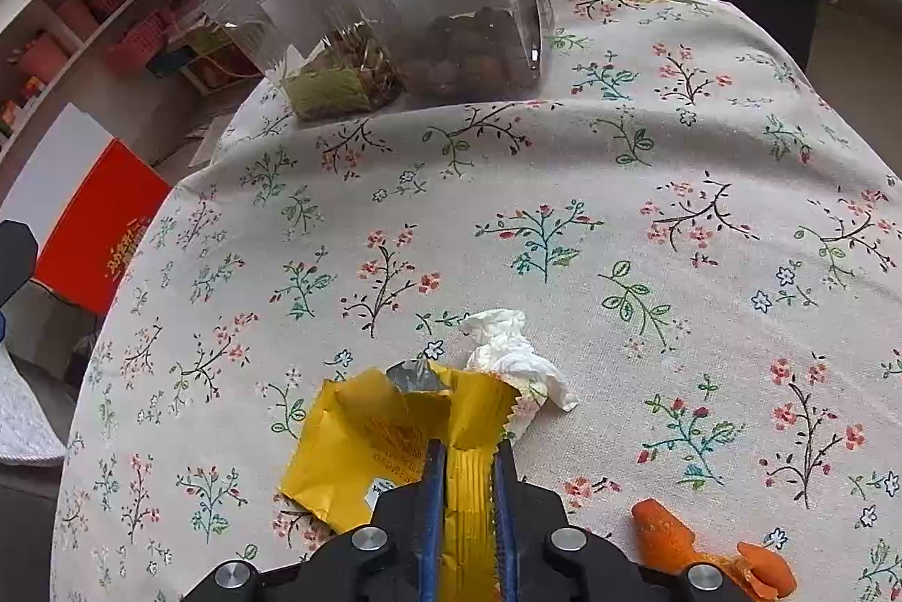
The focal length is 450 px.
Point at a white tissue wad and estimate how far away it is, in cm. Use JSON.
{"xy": [515, 358], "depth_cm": 15.2}
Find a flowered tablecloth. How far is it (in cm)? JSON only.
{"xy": [616, 236], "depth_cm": 18.5}
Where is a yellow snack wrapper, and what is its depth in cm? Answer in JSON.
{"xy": [357, 445], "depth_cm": 17.3}
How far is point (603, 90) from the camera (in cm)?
21.5
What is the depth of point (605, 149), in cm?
19.8
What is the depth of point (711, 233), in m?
0.172
